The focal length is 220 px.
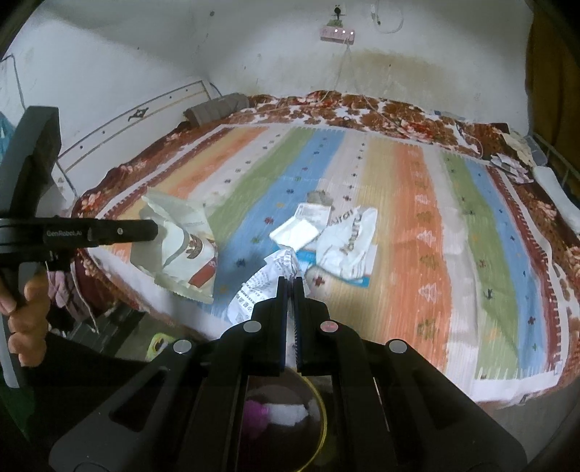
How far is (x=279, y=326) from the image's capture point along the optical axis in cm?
8.5

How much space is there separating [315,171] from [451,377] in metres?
0.58

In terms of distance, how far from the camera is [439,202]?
477mm

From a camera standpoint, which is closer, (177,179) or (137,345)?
(177,179)

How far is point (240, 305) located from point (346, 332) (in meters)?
0.10

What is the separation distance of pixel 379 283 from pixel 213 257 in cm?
27.3

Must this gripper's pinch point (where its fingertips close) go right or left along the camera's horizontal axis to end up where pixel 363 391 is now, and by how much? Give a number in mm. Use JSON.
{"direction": "right", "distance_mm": 20}

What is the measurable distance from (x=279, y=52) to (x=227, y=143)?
0.74 metres

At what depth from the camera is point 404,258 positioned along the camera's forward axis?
1.210 feet

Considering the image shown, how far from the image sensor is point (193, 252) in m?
0.16

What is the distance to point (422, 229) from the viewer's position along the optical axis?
0.42 meters

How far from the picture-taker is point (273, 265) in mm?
154

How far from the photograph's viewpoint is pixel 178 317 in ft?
1.15

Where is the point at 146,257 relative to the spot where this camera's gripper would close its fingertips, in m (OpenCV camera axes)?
(-0.121, -0.013, 0.032)

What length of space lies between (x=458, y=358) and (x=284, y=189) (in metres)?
0.52

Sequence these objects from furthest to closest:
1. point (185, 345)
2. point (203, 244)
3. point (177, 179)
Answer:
point (177, 179) > point (203, 244) > point (185, 345)

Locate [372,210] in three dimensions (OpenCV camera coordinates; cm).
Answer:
(13.5, -3.0, 33.9)

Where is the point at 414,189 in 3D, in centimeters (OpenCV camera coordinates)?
(33.8, -10.6, 52.0)

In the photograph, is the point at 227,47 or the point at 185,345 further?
the point at 227,47

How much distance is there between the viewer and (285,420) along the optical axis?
376 millimetres

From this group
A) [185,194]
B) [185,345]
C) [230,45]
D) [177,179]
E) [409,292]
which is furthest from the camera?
[230,45]

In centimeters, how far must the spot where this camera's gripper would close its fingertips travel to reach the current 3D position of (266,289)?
2.8

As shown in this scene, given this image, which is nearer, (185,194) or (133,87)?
(185,194)

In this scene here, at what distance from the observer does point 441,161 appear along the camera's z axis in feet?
2.09

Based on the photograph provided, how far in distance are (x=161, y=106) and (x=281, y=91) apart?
750 mm

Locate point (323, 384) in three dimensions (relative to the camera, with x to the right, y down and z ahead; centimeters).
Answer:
(5.8, 24.8, 29.2)

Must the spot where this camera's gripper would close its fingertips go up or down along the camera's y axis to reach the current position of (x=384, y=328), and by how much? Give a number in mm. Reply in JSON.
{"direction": "down", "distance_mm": 107}
